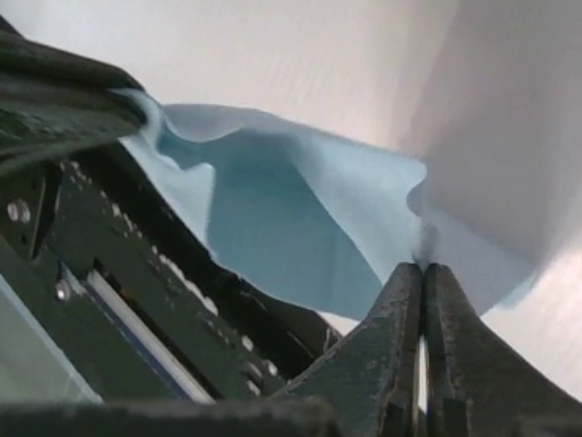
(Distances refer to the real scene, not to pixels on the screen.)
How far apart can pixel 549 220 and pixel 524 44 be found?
5.9 centimetres

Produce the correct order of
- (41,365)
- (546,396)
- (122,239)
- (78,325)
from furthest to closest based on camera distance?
(41,365) > (78,325) > (122,239) > (546,396)

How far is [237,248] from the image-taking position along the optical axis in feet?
0.593

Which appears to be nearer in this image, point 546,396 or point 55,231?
point 546,396

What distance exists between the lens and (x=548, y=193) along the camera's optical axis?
0.702 ft

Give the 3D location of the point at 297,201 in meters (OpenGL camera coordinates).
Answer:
(0.002, 0.004, -0.175)

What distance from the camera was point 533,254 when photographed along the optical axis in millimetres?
222

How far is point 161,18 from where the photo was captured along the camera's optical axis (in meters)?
0.339

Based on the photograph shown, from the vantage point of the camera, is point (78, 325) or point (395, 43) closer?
point (395, 43)

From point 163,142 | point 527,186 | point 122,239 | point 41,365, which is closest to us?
point 163,142

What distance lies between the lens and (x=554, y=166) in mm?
211

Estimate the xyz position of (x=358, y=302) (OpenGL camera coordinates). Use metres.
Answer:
(0.021, -0.025, -0.206)

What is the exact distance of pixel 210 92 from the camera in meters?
0.324

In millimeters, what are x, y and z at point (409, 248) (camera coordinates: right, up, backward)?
(26, -7, -146)

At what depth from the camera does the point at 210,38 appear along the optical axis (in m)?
0.317

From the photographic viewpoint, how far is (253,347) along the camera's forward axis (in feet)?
1.092

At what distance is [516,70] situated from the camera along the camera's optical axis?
0.214 m

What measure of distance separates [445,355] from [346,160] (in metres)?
0.074

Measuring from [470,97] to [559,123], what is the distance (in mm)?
34

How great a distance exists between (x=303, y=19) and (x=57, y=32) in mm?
184

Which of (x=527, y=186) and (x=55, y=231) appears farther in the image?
(x=55, y=231)

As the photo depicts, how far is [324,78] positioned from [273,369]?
0.452 feet

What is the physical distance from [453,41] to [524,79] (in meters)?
0.030
